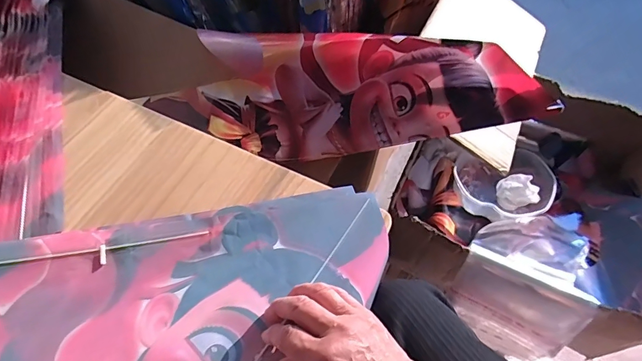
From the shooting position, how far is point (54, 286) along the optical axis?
35.0 cm

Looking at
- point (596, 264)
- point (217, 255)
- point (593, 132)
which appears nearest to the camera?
point (217, 255)

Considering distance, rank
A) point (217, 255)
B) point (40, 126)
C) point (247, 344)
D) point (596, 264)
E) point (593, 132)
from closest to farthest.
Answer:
1. point (247, 344)
2. point (217, 255)
3. point (40, 126)
4. point (596, 264)
5. point (593, 132)

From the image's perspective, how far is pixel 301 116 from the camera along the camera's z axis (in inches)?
19.92

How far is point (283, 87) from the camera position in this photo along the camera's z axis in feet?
1.68

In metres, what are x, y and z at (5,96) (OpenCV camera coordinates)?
(-0.353, -0.094, 0.445)

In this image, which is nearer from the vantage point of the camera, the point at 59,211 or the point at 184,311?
the point at 184,311

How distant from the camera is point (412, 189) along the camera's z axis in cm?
67.6

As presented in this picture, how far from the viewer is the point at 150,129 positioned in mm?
471

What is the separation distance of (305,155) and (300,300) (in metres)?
0.22

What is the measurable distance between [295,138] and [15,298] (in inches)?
12.55

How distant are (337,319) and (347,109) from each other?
295 mm

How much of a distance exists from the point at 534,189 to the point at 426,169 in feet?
0.56

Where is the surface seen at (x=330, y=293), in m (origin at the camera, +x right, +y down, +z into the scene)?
(0.008, 0.094, 0.329)

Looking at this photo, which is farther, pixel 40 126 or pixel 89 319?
pixel 40 126

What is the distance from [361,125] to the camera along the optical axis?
0.52m

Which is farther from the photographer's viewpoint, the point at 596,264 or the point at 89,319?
the point at 596,264

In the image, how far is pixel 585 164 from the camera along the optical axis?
0.72m

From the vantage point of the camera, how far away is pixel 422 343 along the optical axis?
36.9 centimetres

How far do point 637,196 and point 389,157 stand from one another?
509 millimetres

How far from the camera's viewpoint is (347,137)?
510 mm

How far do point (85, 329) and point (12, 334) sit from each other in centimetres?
5.5

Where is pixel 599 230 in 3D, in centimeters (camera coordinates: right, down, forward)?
(44.5, 8.0, 63.7)
